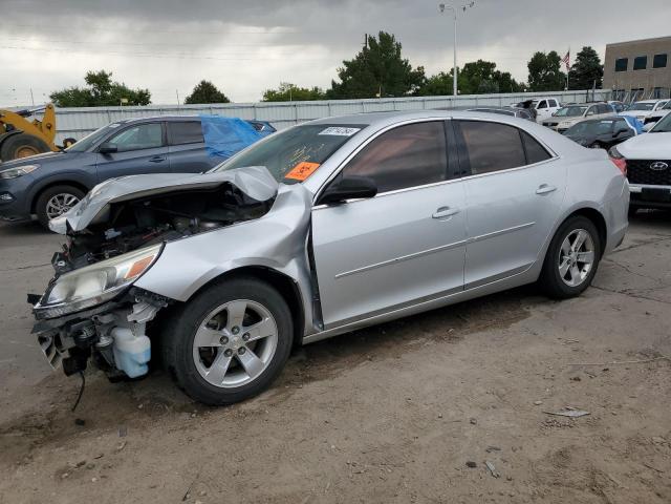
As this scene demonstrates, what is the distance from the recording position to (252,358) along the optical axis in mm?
3271

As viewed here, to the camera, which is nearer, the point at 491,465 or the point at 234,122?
the point at 491,465

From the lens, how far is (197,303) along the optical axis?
303 cm

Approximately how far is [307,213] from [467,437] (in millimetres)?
1555

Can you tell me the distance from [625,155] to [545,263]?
13.9 ft

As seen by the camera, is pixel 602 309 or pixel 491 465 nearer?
pixel 491 465

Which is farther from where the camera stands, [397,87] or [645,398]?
[397,87]

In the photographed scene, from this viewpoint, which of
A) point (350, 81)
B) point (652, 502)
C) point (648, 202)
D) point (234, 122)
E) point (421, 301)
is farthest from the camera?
point (350, 81)

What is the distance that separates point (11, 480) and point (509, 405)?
102 inches

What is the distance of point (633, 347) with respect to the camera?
3916 mm

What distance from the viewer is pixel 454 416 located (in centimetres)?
310

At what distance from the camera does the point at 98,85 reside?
66688 mm

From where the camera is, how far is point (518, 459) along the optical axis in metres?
2.71

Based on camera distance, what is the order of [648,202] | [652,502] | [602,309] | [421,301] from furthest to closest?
1. [648,202]
2. [602,309]
3. [421,301]
4. [652,502]

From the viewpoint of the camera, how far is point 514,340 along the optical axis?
13.4ft

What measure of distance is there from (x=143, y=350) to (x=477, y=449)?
179 cm

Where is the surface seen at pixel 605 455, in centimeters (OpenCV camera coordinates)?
(131, 98, 272)

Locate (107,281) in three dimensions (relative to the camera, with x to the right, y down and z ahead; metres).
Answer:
(-1.19, 0.16, 2.93)

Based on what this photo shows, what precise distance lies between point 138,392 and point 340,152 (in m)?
1.99

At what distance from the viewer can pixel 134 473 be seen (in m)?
2.72

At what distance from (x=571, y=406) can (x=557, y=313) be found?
1547 millimetres

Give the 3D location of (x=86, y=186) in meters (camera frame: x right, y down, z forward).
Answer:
(-3.83, -1.01, 8.65)

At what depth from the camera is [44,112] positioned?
14.5m
